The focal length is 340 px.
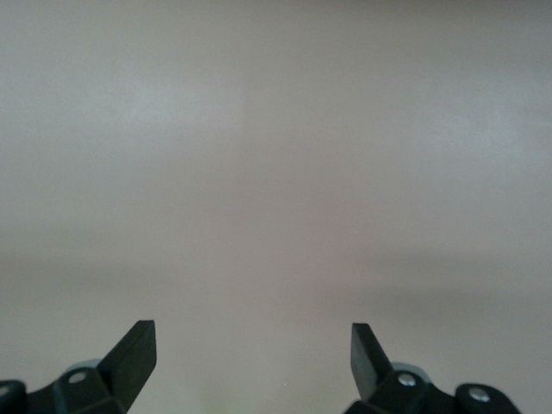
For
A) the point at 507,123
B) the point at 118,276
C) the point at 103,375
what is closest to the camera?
the point at 103,375

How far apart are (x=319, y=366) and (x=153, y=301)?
325 millimetres

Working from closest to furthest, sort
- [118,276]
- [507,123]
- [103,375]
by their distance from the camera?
[103,375], [507,123], [118,276]

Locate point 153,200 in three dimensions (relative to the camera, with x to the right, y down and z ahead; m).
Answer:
(-0.216, -0.014, 0.580)

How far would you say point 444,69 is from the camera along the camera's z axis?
0.53m

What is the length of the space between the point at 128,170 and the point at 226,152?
173mm

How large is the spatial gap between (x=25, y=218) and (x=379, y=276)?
640mm

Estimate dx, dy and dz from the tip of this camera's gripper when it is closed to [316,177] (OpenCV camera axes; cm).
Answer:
(7.6, -11.2, 40.0)

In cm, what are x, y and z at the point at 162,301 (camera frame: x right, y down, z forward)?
(-21.0, 16.9, 60.5)

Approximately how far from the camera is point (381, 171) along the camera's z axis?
55.8 centimetres

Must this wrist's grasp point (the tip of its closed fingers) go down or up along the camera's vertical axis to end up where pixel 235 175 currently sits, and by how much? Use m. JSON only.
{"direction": "up", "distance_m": 0.116}

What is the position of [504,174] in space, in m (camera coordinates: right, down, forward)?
(0.377, -0.056, 0.550)

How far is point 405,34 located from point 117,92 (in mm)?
482

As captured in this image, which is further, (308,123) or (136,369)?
(308,123)

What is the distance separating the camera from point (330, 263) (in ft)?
1.91

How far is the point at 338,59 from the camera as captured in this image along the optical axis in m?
0.54

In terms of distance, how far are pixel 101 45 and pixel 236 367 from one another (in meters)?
0.61

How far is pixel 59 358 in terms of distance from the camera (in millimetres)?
629

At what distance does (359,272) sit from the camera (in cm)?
58.2

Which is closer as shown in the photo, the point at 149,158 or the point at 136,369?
the point at 136,369

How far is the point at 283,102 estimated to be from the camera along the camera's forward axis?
549 millimetres

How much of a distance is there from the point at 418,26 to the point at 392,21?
0.141 ft

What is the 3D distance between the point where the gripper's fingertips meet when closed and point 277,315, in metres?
0.46

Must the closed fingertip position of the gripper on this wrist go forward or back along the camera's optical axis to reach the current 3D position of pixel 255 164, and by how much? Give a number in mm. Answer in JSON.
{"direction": "forward", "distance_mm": 401}

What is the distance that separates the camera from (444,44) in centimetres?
52.7

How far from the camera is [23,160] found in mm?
580
